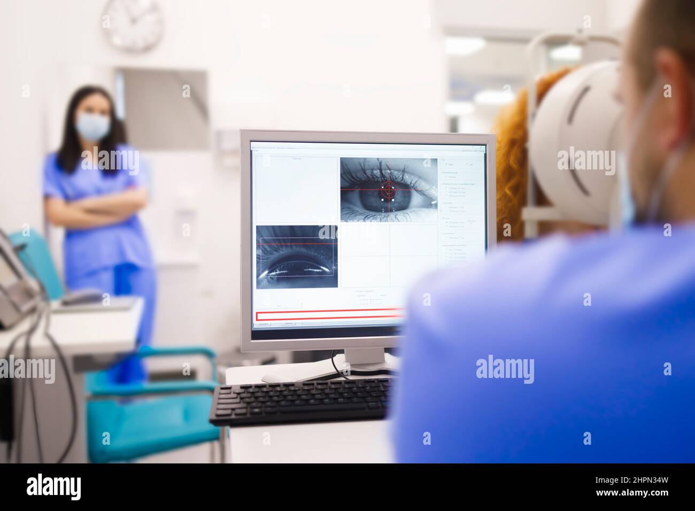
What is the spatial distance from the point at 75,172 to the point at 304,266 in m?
2.35

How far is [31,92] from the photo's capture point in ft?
9.98

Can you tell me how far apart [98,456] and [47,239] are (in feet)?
6.42

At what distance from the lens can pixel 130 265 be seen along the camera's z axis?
2.93 m

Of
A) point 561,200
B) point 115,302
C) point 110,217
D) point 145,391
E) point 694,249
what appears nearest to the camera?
point 694,249

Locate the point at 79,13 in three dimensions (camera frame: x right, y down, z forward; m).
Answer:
(-1.45, -1.31, 3.07)

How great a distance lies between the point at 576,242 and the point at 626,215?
10 centimetres

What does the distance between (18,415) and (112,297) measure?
1.79 ft

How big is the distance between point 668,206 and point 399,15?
11.1ft

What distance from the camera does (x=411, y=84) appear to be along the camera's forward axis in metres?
3.46

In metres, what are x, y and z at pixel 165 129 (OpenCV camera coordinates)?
(-1.01, -0.70, 3.14)

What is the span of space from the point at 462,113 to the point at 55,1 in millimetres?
3542

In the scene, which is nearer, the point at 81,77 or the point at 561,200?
the point at 561,200

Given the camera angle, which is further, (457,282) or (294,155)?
(294,155)

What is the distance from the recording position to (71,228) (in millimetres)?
2881

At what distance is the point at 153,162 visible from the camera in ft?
10.3

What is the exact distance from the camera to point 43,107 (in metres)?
3.06

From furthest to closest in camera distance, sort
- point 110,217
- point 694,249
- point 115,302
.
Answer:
point 110,217, point 115,302, point 694,249

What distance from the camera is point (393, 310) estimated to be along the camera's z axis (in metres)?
0.99

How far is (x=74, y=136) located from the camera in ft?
9.45

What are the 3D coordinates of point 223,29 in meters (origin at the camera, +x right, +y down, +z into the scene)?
(-0.70, -1.28, 3.21)

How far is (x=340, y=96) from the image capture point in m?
3.40

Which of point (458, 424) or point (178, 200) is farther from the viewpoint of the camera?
point (178, 200)
